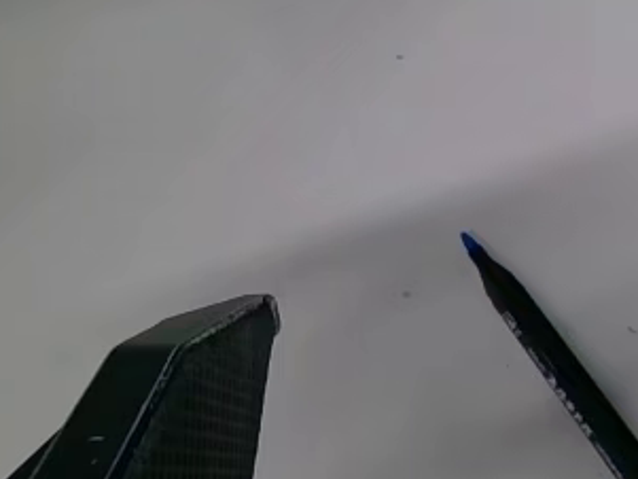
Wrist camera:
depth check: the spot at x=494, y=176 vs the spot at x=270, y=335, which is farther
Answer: The spot at x=494, y=176.
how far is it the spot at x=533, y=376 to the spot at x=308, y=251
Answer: Approx. 7.7 cm.
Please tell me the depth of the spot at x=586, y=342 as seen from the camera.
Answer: Approx. 25.0 cm.
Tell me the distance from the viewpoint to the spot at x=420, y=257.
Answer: Approx. 26.0 cm.
